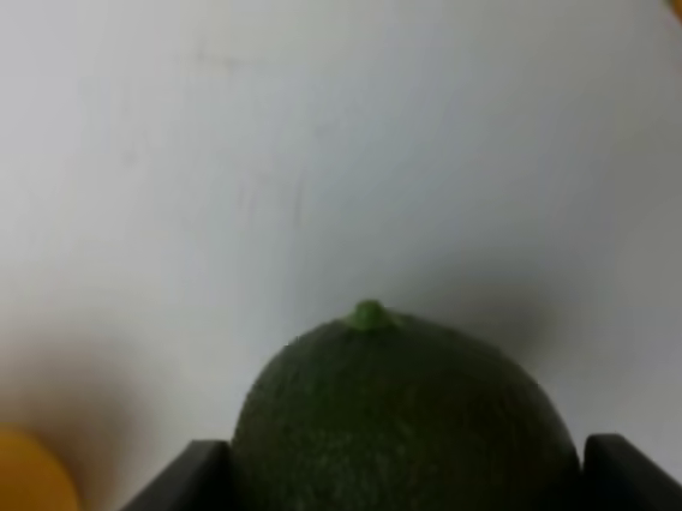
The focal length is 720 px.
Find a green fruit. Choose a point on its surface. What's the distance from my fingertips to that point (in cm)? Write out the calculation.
Where the fingertips would meet: pixel (411, 479), depth ≈ 12.0 cm
Green fruit: pixel (399, 449), depth ≈ 9.3 cm
Forward = object depth - fingertip depth = 9.3 - 12.0 = -2.7 cm
Right of the fingertips ≈ -0.3 cm
Down from the fingertips ≈ -1.1 cm
Total distance = sqrt(forward^2 + right^2 + down^2) = sqrt((-2.7)^2 + (-0.3)^2 + (-1.1)^2) = 2.9 cm
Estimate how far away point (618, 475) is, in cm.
10.0
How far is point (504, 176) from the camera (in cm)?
13.6
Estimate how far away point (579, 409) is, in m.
0.157
